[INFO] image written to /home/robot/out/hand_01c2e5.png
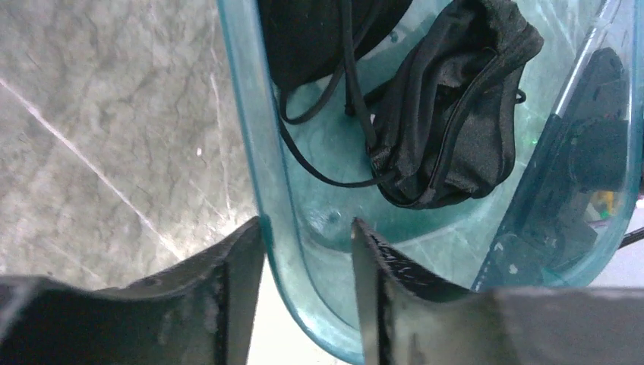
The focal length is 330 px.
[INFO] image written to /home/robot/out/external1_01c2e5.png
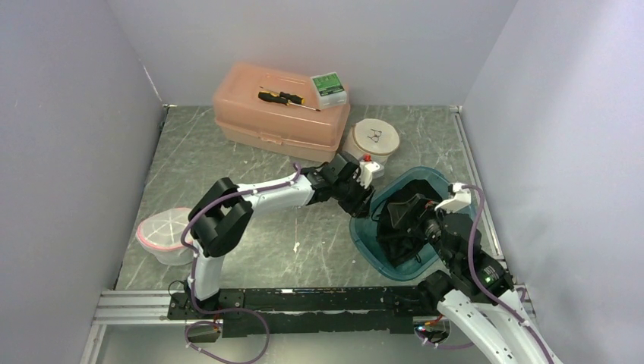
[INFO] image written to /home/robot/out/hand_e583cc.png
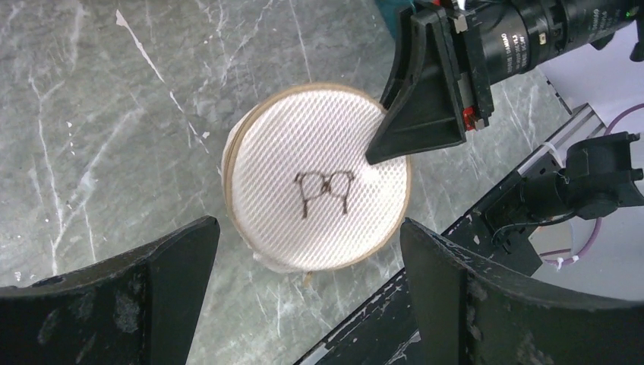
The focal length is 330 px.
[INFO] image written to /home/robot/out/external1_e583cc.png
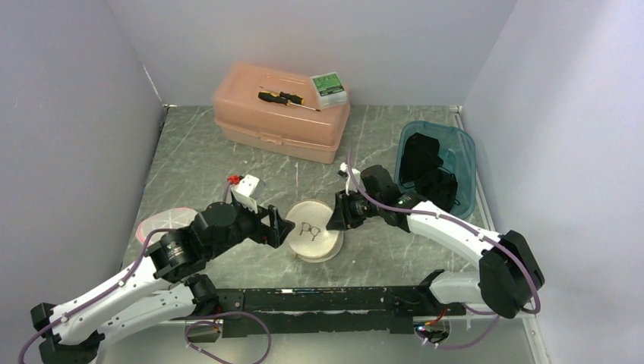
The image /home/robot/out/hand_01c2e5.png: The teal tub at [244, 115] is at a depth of 12.2 cm.
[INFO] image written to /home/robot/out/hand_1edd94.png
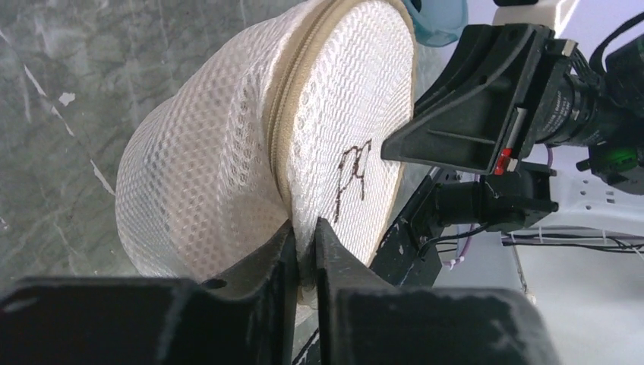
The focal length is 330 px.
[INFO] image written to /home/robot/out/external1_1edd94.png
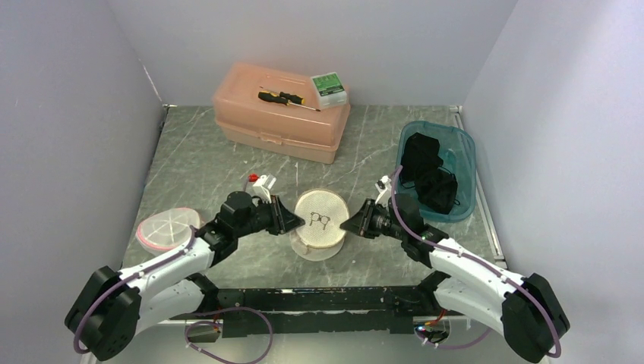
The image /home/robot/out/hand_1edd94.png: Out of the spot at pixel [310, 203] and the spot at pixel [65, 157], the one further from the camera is the spot at pixel [65, 157].
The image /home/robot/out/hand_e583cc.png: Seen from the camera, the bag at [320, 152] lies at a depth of 26.6 cm.
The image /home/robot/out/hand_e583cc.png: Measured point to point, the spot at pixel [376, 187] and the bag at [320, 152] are 6.4 cm apart.
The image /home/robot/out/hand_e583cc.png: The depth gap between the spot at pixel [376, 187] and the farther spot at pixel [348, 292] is 7.5 cm.
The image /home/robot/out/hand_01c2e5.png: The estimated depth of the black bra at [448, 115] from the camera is 19.4 cm.
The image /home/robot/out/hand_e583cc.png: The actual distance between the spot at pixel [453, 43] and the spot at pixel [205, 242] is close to 19.6 cm.
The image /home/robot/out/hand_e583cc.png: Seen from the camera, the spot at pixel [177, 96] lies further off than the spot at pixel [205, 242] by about 23.3 cm.
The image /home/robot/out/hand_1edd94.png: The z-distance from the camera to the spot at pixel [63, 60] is 19.0 cm.
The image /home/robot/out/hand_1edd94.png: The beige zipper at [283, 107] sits 10.8 cm from the camera.
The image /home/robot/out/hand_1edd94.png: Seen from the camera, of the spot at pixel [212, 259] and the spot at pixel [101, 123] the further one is the spot at pixel [101, 123].
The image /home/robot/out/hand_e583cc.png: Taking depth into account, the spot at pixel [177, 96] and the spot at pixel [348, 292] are 29.1 cm apart.
